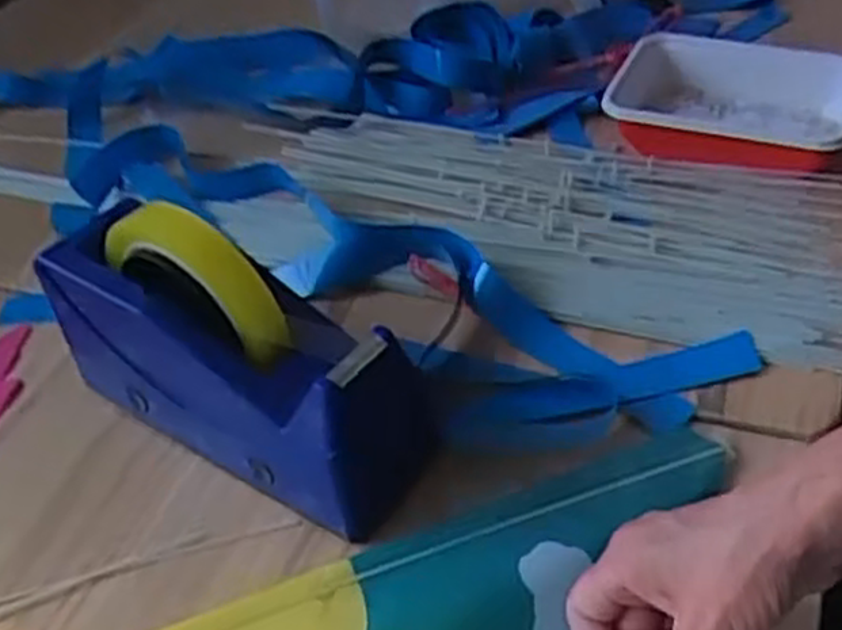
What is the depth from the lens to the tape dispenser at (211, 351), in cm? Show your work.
Opposite edges: (42, 251), (417, 475)
True size across the line of sight ≈ 21.7 cm
Apparent size = sqrt((417 - 42)^2 + (475 - 251)^2) = 437 px
Focal length ≈ 1000 px
Distance = focal length * true size / apparent size = 1000 * 21.7 / 437 = 49.7 cm
